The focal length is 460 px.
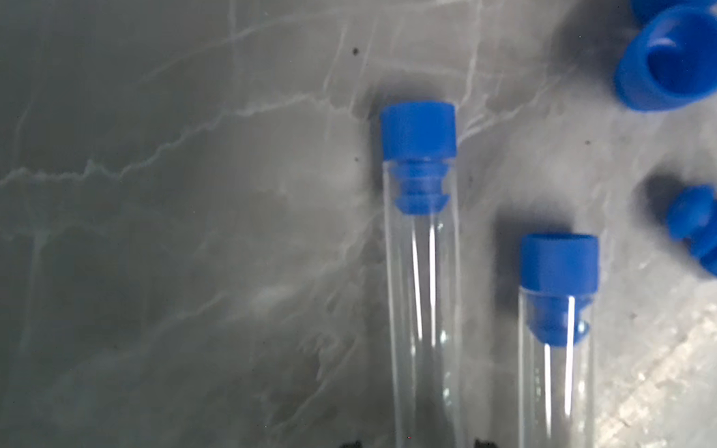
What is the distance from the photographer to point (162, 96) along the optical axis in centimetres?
11.4

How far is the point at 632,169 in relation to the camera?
8.8 centimetres

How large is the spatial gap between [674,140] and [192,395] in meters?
0.122

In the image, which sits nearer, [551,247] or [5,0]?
[551,247]

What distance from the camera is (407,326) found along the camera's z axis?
4.08 inches

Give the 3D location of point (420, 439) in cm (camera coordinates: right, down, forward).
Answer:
(1.5, 4.6, 10.5)

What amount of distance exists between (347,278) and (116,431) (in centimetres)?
6.8

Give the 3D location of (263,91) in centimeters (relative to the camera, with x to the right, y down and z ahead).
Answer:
(-2.1, -2.9, 10.8)

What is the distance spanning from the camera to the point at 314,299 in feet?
0.356

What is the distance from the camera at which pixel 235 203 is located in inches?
4.39

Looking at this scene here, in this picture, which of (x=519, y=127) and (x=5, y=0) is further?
(x=5, y=0)

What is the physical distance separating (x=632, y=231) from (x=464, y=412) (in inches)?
2.06

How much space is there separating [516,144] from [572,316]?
0.118 ft

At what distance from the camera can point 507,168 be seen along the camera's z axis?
95 mm

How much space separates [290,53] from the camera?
0.346ft

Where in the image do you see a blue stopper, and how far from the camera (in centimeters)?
[419,131], 8.9 centimeters

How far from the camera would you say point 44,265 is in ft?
0.410
